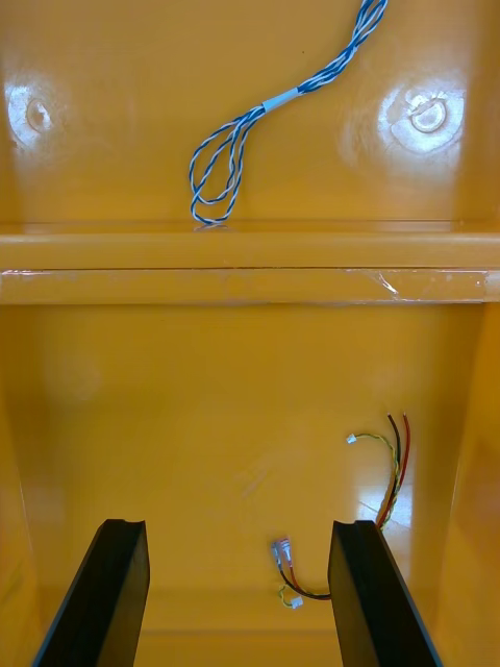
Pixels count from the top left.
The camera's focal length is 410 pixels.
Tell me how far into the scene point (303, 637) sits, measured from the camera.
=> I'd estimate 0.315 m.
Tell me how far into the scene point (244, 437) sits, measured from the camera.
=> I'd estimate 0.271 m.
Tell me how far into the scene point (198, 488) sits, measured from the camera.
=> I'd estimate 0.281 m.
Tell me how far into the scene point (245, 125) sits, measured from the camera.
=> I'd estimate 0.221 m.
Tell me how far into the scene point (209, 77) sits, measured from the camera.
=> I'd estimate 0.215 m.
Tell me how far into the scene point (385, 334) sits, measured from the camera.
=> I'd estimate 0.253 m.
